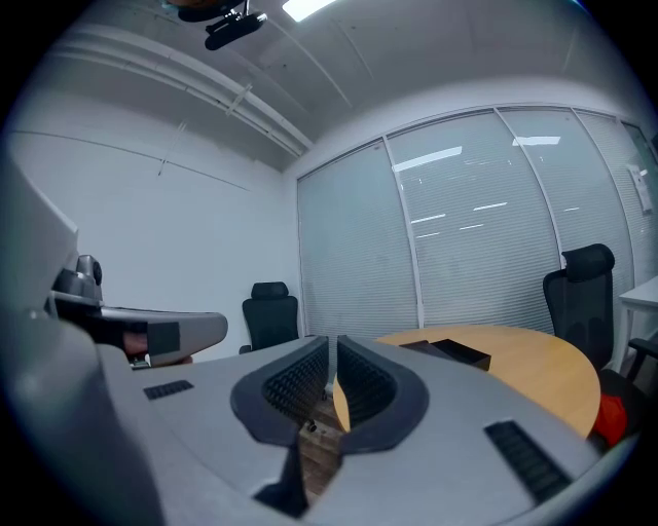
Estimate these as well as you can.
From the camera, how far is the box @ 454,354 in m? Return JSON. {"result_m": 0.48}
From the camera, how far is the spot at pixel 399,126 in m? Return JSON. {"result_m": 1.06}
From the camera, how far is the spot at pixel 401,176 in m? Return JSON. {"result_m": 1.09}
